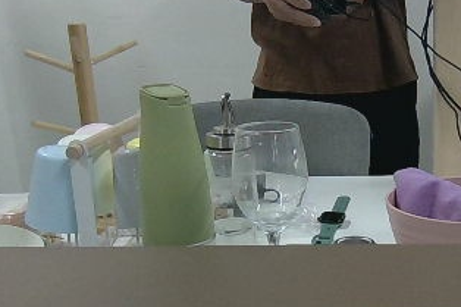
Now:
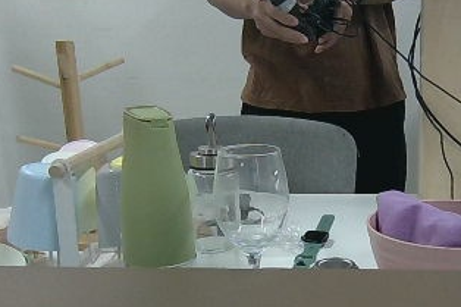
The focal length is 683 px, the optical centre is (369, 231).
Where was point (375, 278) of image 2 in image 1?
[398, 252]
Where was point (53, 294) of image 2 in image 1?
[76, 272]
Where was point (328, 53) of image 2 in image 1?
[339, 35]
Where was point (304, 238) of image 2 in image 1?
[321, 219]
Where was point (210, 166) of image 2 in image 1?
[226, 146]
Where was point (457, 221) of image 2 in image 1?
out of view
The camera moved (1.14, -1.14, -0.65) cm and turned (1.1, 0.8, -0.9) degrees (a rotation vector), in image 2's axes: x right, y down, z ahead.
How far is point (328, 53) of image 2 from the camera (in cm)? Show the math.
Same point in image 1: (339, 35)
Lens distortion: small
Without the rotation = (339, 35) rotated by (-1.1, -0.8, 0.9) degrees = (333, 48)
Shift in x = 333 - 328 = 5 px, too small to triangulate
Estimated depth ≈ 153.4 cm
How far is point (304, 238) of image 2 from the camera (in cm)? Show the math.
Same point in image 1: (321, 219)
Lens distortion: small
Without the rotation = (321, 219) rotated by (-1.1, -0.8, 0.9) degrees = (312, 231)
Shift in x = 312 - 304 = 8 px, too small to triangulate
Estimated depth ≈ 100.1 cm
